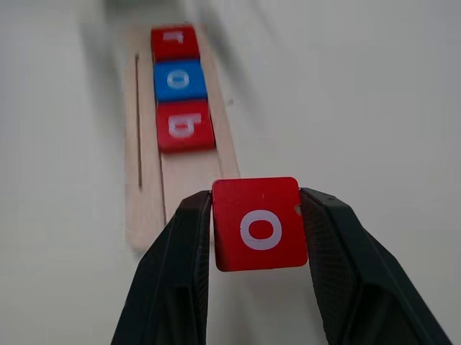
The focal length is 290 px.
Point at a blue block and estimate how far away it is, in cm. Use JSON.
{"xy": [178, 79], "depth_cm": 17.1}
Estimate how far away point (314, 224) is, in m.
0.084
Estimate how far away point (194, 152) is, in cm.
16.0
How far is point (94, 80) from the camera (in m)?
0.193
